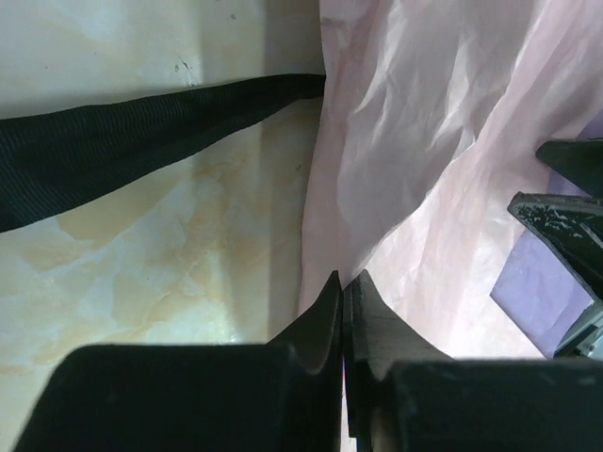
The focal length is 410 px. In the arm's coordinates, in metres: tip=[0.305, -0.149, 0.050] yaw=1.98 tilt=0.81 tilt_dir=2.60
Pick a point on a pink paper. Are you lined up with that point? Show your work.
Pink paper: at (467, 79)
Spot straight below the gripper: (311, 253)
Gap right in the image ≈ 0.033 m
Gap up in the image ≈ 0.069 m
Image right, in the arm's axes = (cos(yaw), sin(yaw)) = (cos(1.98), sin(1.98)) = (-0.398, 0.917)
Image up, in the arm's axes = (-sin(yaw), cos(yaw)) = (-0.917, -0.398)
Move = gap right · image right + gap up · image up = 0.033 · (-0.398, 0.917) + 0.069 · (-0.917, -0.398) = (-0.076, 0.003) m
Target = tip + move = (0.305, -0.149) + (-0.076, 0.003) = (0.229, -0.146) m
Distance to move = √((-0.076)² + 0.003²) = 0.076 m
Lined up (within 0.02 m)? 0.076 ≥ 0.02, so no
